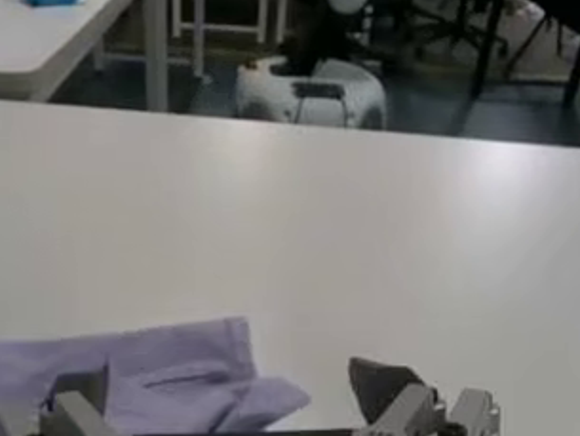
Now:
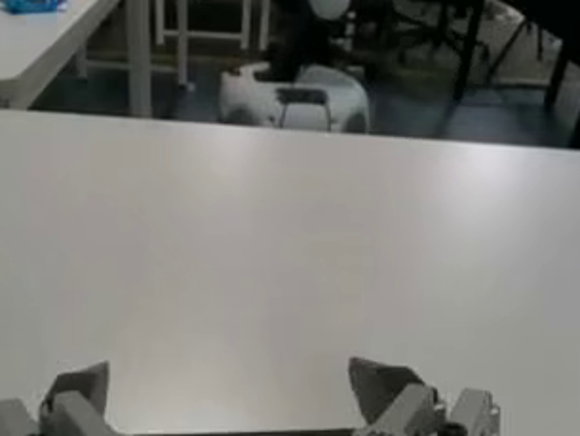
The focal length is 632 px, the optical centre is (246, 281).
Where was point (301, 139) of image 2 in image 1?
[316, 135]
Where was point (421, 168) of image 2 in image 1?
[435, 165]
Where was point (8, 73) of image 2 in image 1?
[28, 65]
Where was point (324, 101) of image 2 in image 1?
[340, 96]
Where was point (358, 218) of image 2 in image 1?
[375, 214]
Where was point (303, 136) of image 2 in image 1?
[318, 131]
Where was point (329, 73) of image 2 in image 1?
[346, 67]
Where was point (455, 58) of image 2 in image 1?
[473, 53]
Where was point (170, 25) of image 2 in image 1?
[186, 18]
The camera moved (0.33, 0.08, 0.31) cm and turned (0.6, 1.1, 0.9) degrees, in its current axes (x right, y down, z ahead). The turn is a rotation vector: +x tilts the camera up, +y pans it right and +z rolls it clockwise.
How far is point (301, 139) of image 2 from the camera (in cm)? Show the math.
Match in image 1: (316, 135)
Lens distortion: small
Without the rotation = (316, 135) rotated by (-0.6, -1.1, -0.9) degrees = (301, 141)
Parallax in y = 141 − 139 = 2 px, too small to triangulate
Depth ≈ 58.7 cm
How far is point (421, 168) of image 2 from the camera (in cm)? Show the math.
Match in image 1: (435, 165)
Lens distortion: small
Without the rotation = (435, 165) rotated by (-0.6, -1.1, -0.9) degrees = (420, 170)
Parallax in y = 170 − 168 = 2 px, too small to triangulate
Depth ≈ 55.4 cm
